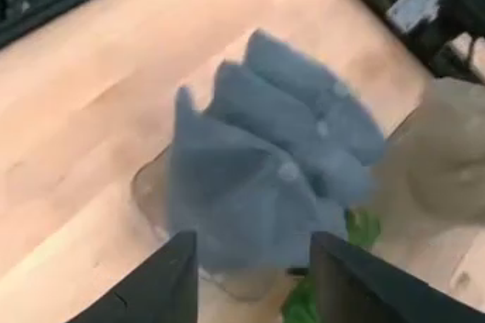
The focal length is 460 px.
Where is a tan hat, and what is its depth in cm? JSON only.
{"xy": [471, 169], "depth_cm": 48.7}
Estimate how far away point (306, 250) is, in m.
0.395
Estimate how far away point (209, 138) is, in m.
0.385
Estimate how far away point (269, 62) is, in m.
0.439
